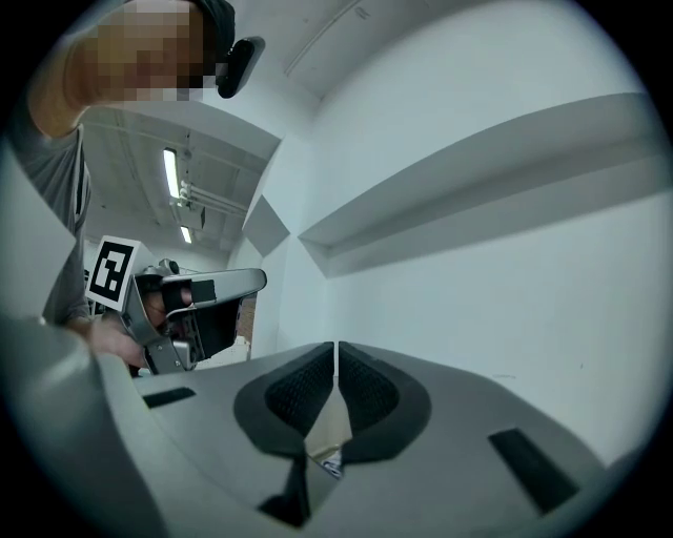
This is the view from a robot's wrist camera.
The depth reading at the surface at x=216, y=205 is 227.5 centimeters.
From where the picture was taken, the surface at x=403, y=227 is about 44.1 centimeters away.
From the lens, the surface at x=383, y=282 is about 45.7 centimeters away.
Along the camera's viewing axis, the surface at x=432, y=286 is 34.7 centimeters out.
